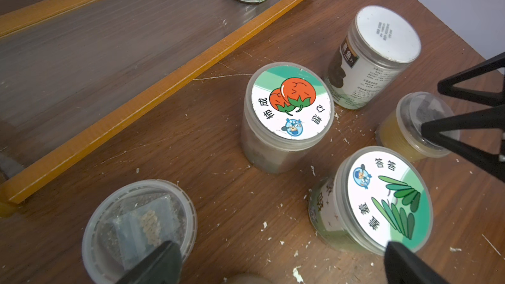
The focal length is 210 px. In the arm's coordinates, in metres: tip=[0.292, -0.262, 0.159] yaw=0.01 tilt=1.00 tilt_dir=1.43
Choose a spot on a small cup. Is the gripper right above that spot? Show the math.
Small cup: pixel (360, 218)
Where the gripper would land: (248, 246)
Offset right in the picture ≈ 0.076 m
Offset up in the picture ≈ 0.016 m
Picture right, in the arm's axes = (cos(yaw), sin(yaw)) = (cos(0.01), sin(0.01)) = (1.000, 0.010)
Picture up, in the arm's axes = (-sin(yaw), cos(yaw)) = (-0.010, 1.000)
Move = offset right × picture right + offset up × picture up = 0.076 × (1.000, 0.010) + 0.016 × (-0.010, 1.000) = (0.076, 0.017) m
New position = tip + move = (0.292, -0.262) + (0.076, 0.017) = (0.368, -0.245) m
Distance to move = √(0.076² + 0.017²) = 0.078 m
Lined up (within 0.02 m)? 0.078 ≥ 0.02, so no
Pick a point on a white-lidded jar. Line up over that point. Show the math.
White-lidded jar: pixel (379, 50)
Where the gripper would land: (248, 246)
Offset right in the picture ≈ 0.121 m
Offset up in the picture ≈ 0.176 m
Picture right, in the arm's axes = (cos(yaw), sin(yaw)) = (cos(0.01), sin(0.01)) = (1.000, 0.010)
Picture up, in the arm's axes = (-sin(yaw), cos(yaw)) = (-0.010, 1.000)
Move = offset right × picture right + offset up × picture up = 0.121 × (1.000, 0.010) + 0.176 × (-0.010, 1.000) = (0.119, 0.177) m
New position = tip + move = (0.292, -0.262) + (0.119, 0.177) = (0.411, -0.085) m
Distance to move = √(0.119² + 0.177²) = 0.213 m
Lined up before moving (within 0.02 m)? 0.213 ≥ 0.02, so no
